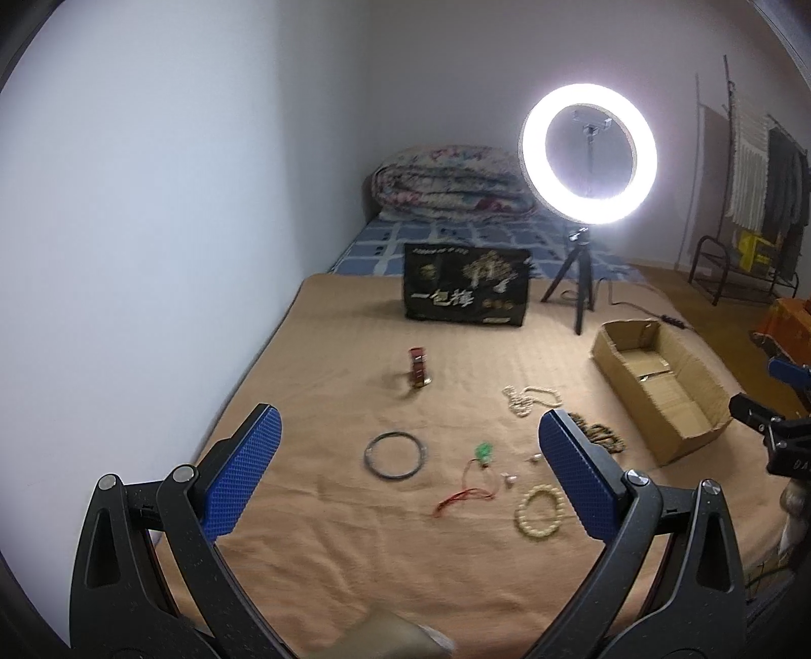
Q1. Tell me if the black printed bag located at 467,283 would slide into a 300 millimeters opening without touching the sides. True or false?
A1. True

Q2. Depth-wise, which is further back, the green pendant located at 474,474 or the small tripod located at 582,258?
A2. the small tripod

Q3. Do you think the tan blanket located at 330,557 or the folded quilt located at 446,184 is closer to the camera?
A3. Should be the tan blanket.

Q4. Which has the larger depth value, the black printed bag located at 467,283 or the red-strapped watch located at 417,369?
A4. The farther one is the black printed bag.

